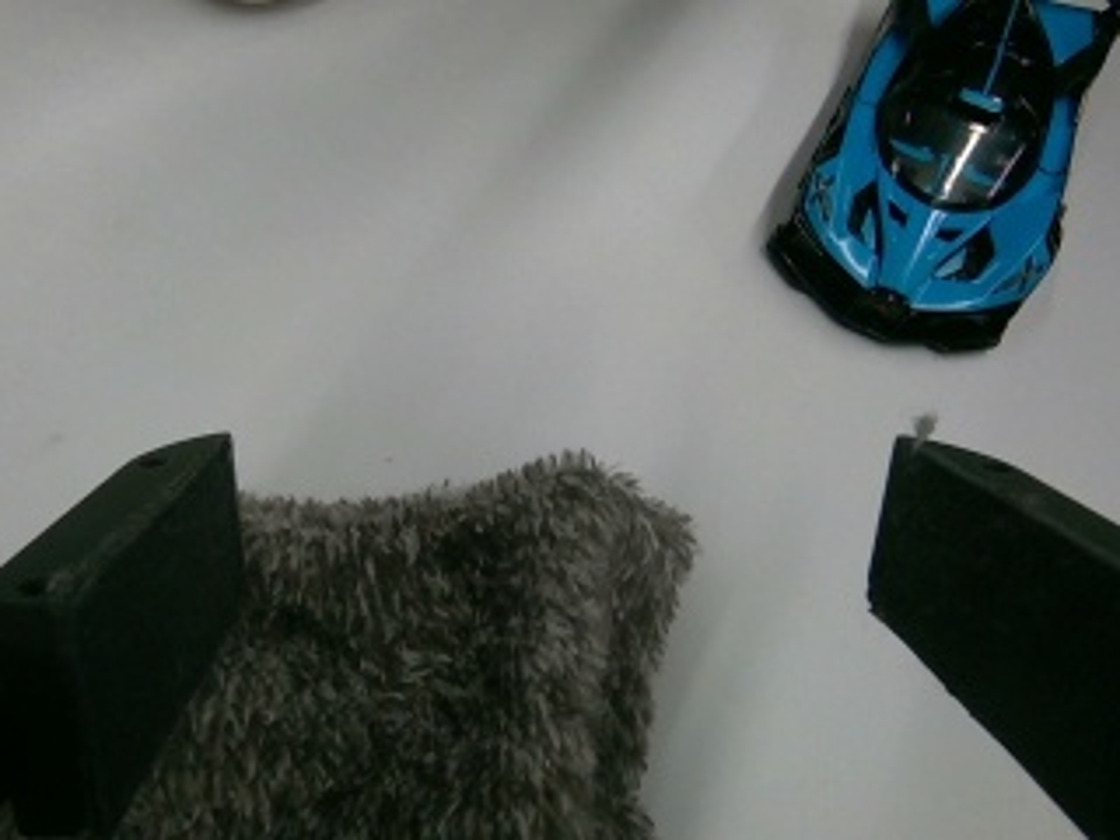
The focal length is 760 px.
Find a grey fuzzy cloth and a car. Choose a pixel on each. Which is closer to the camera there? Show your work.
Grey fuzzy cloth: pixel (421, 708), depth ≈ 12.8 cm
Car: pixel (915, 243), depth ≈ 20.0 cm
Comparison: 12.8 < 20.0
Closer: grey fuzzy cloth
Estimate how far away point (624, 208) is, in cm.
22.9
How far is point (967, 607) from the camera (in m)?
0.080
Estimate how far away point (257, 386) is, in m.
0.195
